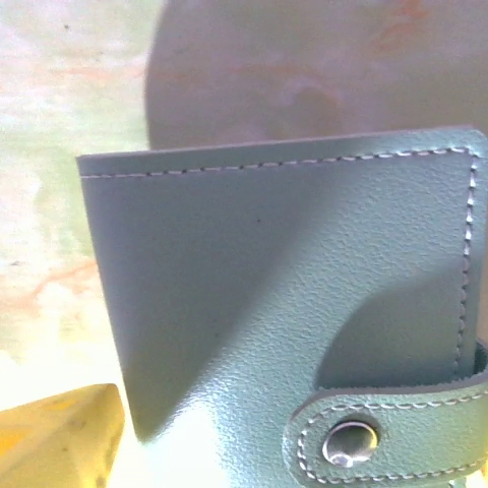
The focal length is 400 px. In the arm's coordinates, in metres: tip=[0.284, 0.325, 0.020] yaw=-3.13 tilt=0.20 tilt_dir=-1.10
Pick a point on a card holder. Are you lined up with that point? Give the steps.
Card holder: at (284, 295)
Going straight down, the gripper lands at: (293, 399)
Error right in the image: about 0.000 m
Error up in the image: about 0.033 m
Image right, in the arm's axes = (cos(yaw), sin(yaw)) = (cos(-3.13), sin(-3.13)) = (-1.000, -0.012)
Image up, in the arm's axes = (-sin(yaw), cos(yaw)) = (0.012, -1.000)
Move = error right * image right + error up * image up = 0.000 * (-1.000, -0.012) + 0.033 * (0.012, -1.000) = (0.000, -0.033) m
New position = tip + move = (0.284, 0.325) + (0.000, -0.033) = (0.284, 0.292) m
Distance to move = sqrt(0.000^2 + (-0.033)^2) = 0.033 m
Lined up (within 0.02 m)? 0.033 >= 0.02, so no
